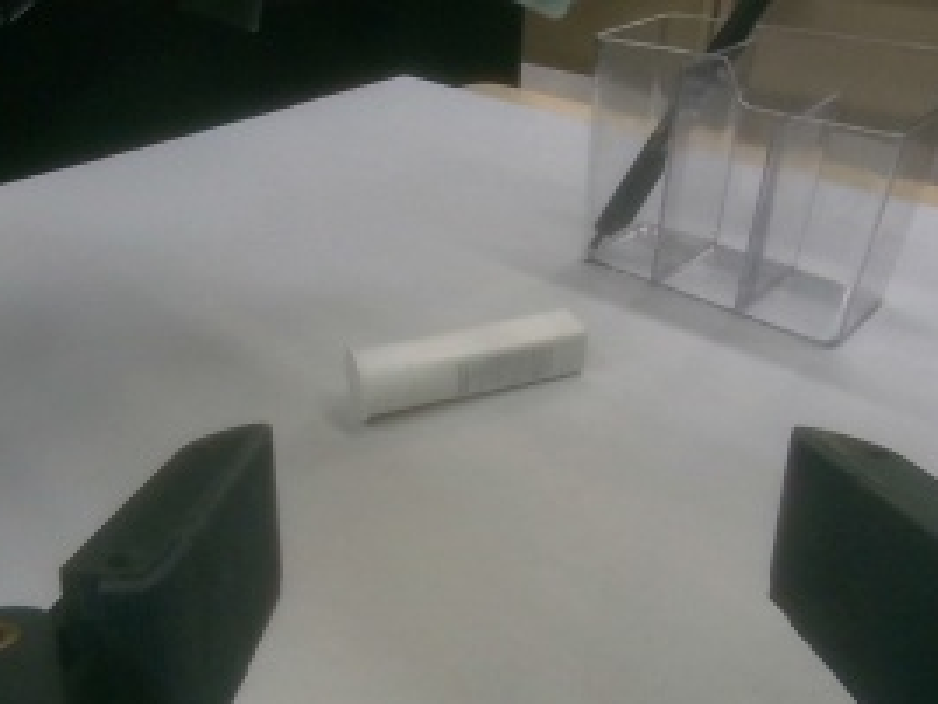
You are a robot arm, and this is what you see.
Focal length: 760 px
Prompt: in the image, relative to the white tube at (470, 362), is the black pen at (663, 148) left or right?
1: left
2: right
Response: 2

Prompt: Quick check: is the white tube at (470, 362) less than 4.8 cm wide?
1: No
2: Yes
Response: 2

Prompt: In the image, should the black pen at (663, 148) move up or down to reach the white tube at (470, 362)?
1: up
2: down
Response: 2

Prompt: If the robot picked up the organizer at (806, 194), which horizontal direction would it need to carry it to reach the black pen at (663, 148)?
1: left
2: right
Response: 1

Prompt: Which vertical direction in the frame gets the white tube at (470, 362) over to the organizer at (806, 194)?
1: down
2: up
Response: 2

